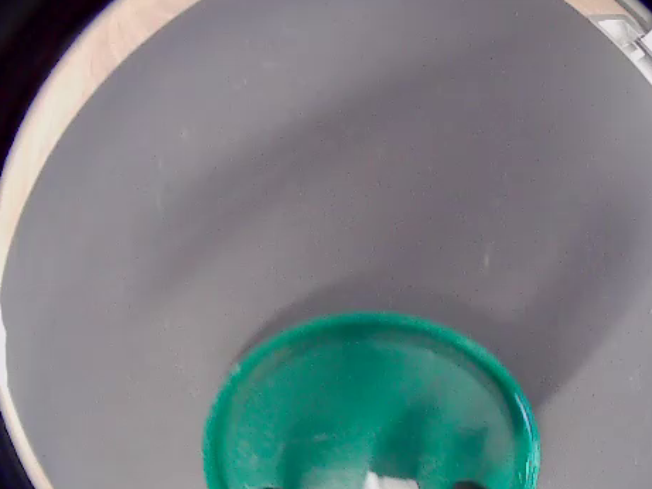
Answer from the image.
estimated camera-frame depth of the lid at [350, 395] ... 85 millimetres
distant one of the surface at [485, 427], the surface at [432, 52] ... the surface at [432, 52]
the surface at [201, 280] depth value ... 96 millimetres
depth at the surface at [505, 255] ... 91 millimetres
